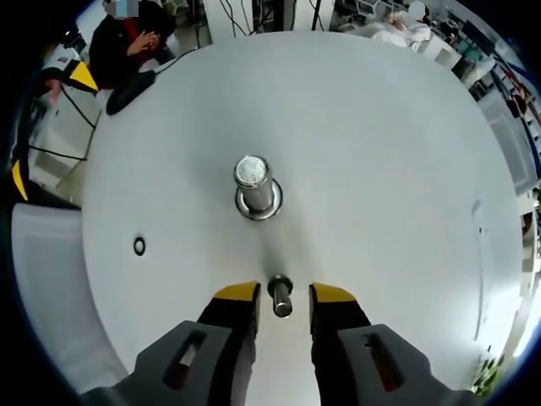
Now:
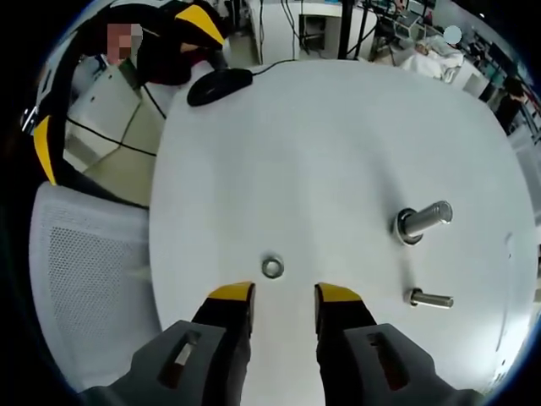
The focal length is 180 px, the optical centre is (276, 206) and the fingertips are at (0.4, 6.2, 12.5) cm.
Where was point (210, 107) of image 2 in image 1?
[124, 112]
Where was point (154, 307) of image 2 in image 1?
[93, 302]
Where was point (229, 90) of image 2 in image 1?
[136, 93]
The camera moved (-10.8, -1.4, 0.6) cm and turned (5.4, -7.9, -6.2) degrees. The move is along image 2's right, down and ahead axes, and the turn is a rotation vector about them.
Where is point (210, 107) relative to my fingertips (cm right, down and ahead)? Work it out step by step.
Same point in image 1: (124, 112)
Lens distortion: too large to triangulate
Depth by eye ≈ 22.2 cm
Right of the camera ≈ -9.7 cm
Down from the camera ≈ -14.5 cm
From the fingertips = (right, down, depth) - fingertips = (-9.7, -14.5, 22.2) - (0.4, 6.2, 12.5) = (-10.1, -20.7, 9.7) cm
Would closing now pinch that exact spot? no
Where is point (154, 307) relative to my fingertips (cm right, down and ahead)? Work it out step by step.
Same point in image 1: (93, 302)
Lens distortion: too large to triangulate
Depth by eye ≈ 14.4 cm
Right of the camera ≈ -13.8 cm
Down from the camera ≈ 11.3 cm
From the fingertips = (right, down, depth) - fingertips = (-13.8, 11.3, 14.4) - (0.4, 6.2, 12.5) = (-14.2, 5.1, 1.9) cm
Would closing now pinch that exact spot? no
